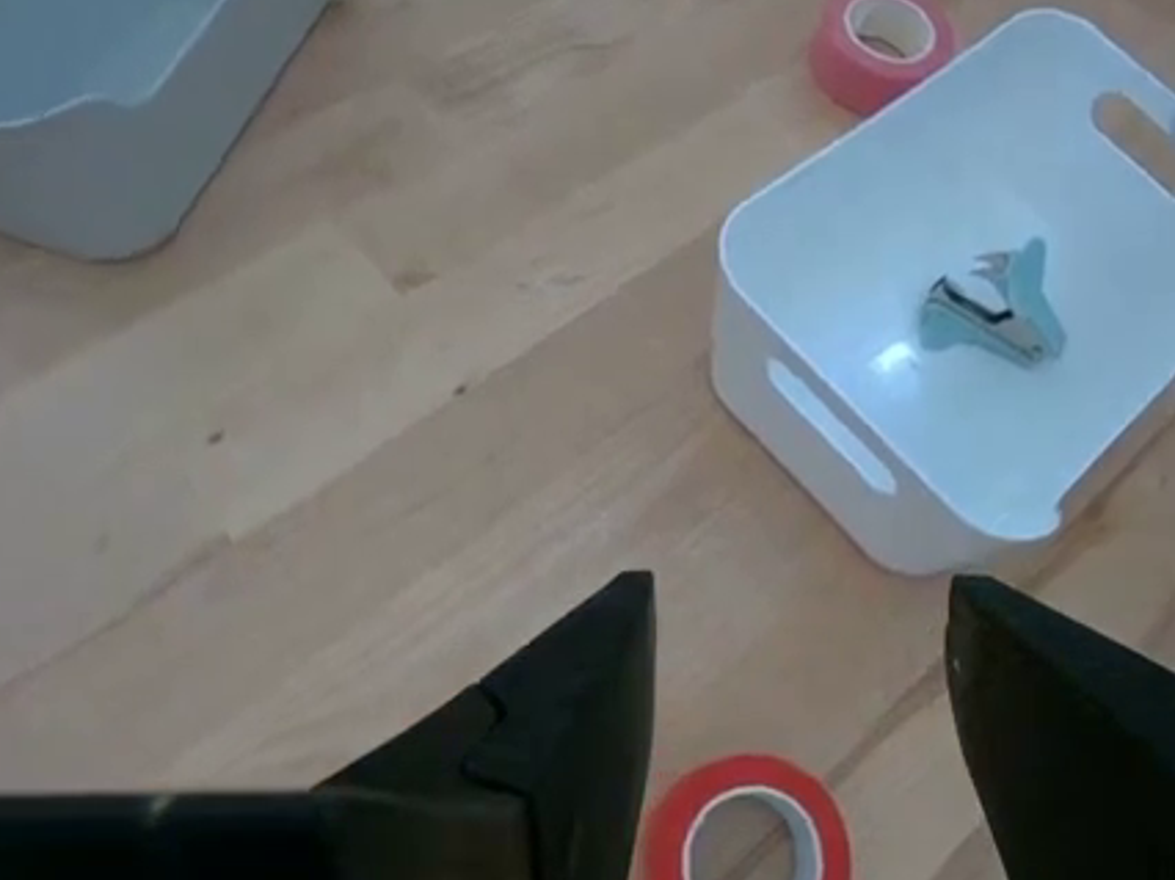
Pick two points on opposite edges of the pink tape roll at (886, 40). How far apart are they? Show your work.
Physical size ≈ 6.3 cm
Edge pixels: (817, 77), (930, 2)
Size in pixels = √((930 − 817)² + (77 − 2)²) = 136 px
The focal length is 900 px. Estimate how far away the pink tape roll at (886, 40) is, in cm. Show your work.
Depth = focal length × physical size / size in pixels = 900 × 6.3 / 136 = 41.7 cm
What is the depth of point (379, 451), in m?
0.318
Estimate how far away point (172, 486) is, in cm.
30.1
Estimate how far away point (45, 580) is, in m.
0.284
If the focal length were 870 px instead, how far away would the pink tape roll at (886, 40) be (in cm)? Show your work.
Depth = focal length × physical size / size in pixels = 870 × 6.3 / 136 = 40.3 cm
